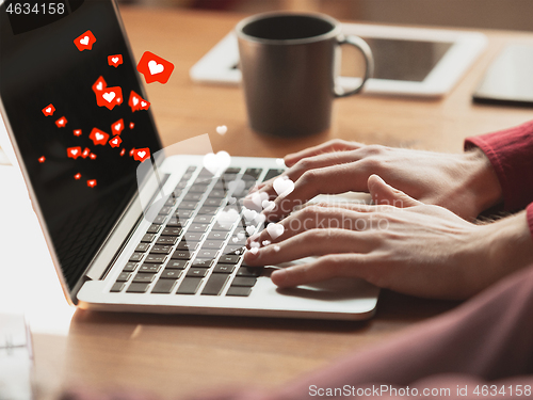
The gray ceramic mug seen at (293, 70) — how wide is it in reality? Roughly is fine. Around 9 cm across.
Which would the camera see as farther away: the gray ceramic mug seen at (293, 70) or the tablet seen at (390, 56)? The tablet sits farther back.
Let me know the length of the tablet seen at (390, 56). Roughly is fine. 26 cm.
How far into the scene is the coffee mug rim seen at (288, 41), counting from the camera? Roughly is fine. I'd estimate 61 cm.
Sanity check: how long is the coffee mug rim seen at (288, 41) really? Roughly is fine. Probably 8 cm.
